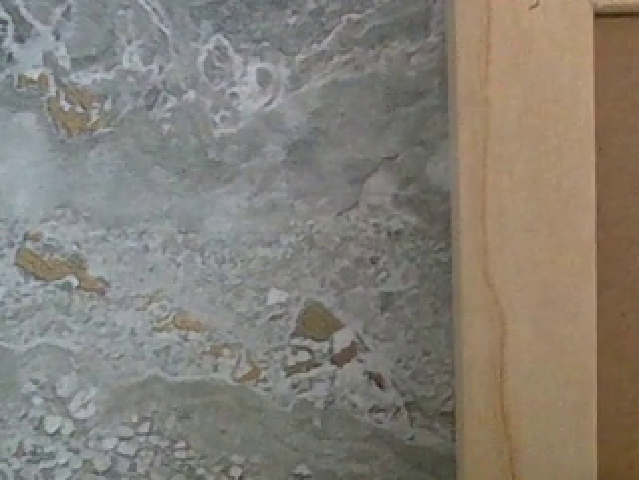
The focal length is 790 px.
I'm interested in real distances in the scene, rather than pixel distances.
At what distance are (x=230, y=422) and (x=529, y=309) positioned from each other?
0.139 ft

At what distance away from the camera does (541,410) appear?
3.43 inches

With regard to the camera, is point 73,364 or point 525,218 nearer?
point 525,218

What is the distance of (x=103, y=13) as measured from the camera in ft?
0.333

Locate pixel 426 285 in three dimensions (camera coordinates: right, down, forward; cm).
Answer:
(1.4, 0.6, 10.1)

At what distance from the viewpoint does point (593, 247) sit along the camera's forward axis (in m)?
0.085

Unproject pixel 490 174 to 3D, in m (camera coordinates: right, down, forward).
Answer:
(0.019, -0.007, 0.085)

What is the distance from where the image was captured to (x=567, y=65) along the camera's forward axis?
3.26 inches

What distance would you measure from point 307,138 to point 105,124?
0.082 feet

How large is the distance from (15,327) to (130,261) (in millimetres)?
17

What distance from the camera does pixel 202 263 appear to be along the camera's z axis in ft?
0.339

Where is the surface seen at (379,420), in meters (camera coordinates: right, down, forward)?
(0.008, 0.023, 0.103)

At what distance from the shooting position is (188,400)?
10.5cm

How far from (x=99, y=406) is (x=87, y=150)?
33mm

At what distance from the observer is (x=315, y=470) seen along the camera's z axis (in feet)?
0.342

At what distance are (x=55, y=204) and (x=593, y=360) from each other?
68mm

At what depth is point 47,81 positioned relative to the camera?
103 millimetres

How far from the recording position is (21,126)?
0.104 meters

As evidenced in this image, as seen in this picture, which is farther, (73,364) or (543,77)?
(73,364)
